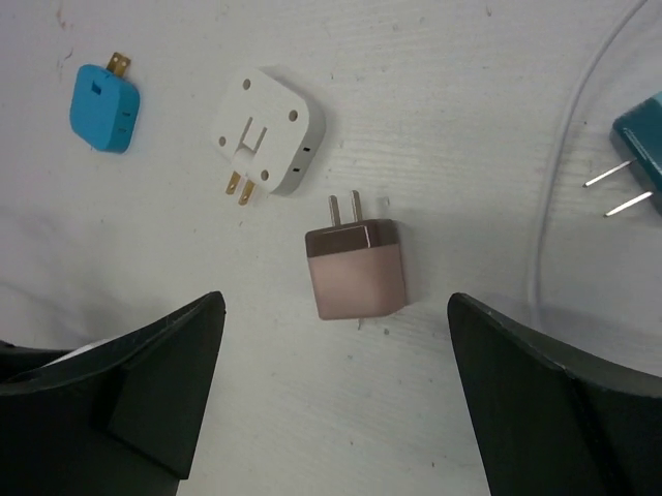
How much approach distance remains between the fingertips and the larger white adapter? (Unit: metres) Roughly is fine.
Answer:
About 0.11 m
From the camera, how far is the plug at <107, 100>? (Unit: metres) Roughly is fine.
Answer:
About 0.30 m
Measure the sideways offset of the plug at <107, 100> from the jaws. (Unit: metres) Roughly is fine.
Answer:
0.17 m to the left
